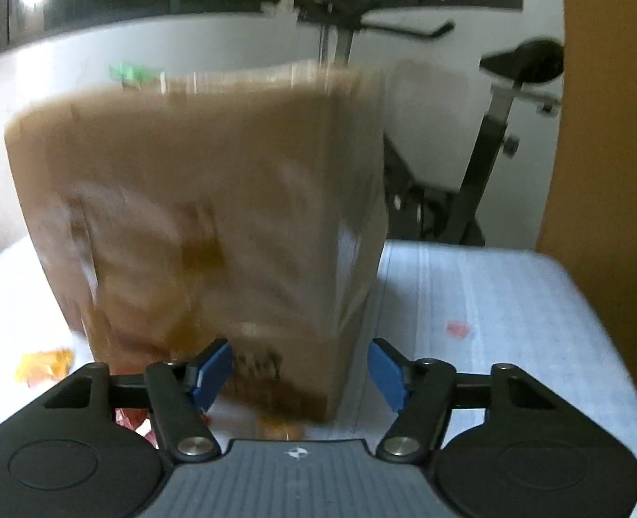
<question>Estimate how far from the lens the spot at (146,122) is. Report lengths in inches. A rough figure will do. Reply in plain English.</question>
<answer>About 5 inches.</answer>
<question>I need to know if the spot at (490,274) is closer than 6 inches to the camera.</question>
<answer>No.</answer>
<question>How far does the spot at (364,343) lie from the point of view of this shot (inches)? A rough figure will do. Reply in plain English.</question>
<answer>The depth is 11 inches.</answer>
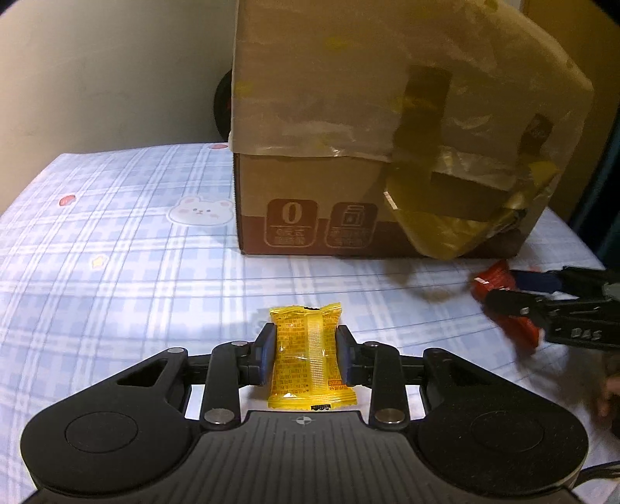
<question>Estimate how far from the lens the spot at (205,319) is. Report lengths in inches. A rough figure will do. Reply in plain English.</question>
<answer>About 7 inches.</answer>
<question>I need to know if the spot at (313,181) is closer than 12 inches to the camera.</question>
<answer>Yes.</answer>
<question>How far does the spot at (78,143) lie from the point of view of this shot (inches)? A rough figure will do. Reply in plain English.</question>
<answer>The depth is 27 inches.</answer>
